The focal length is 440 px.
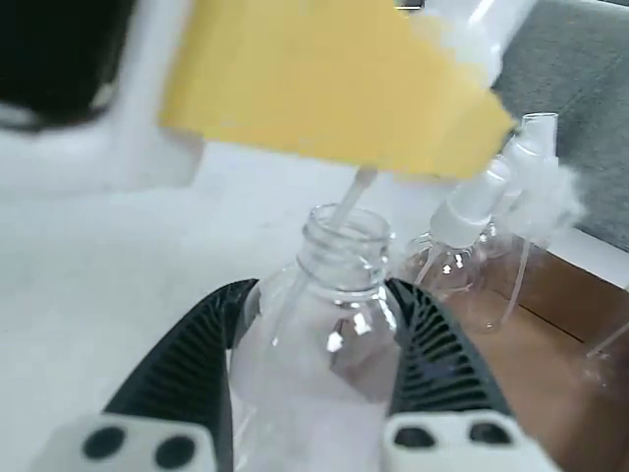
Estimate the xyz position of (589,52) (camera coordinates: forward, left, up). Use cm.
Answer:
(40.0, -24.0, 16.6)

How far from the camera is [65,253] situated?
1.039ft

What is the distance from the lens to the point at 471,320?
11.96 inches

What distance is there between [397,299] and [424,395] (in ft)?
0.129

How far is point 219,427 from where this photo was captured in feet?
0.275

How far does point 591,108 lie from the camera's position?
1.347 ft

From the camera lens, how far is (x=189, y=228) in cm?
36.0

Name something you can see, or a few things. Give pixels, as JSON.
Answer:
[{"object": "clear plastic bottle", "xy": [324, 314]}]

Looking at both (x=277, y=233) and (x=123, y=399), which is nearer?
(x=123, y=399)

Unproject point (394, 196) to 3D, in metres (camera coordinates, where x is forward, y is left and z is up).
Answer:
(0.456, -0.074, 0.041)

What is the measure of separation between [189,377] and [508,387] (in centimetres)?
23.7

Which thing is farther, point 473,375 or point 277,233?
point 277,233

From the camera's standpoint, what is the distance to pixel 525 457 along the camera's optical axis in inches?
2.76

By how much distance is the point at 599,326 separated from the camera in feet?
0.982

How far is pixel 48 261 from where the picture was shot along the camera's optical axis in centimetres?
30.8

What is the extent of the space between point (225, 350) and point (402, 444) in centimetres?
4.6

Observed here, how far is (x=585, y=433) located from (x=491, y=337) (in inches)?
2.95

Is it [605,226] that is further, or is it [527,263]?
[605,226]
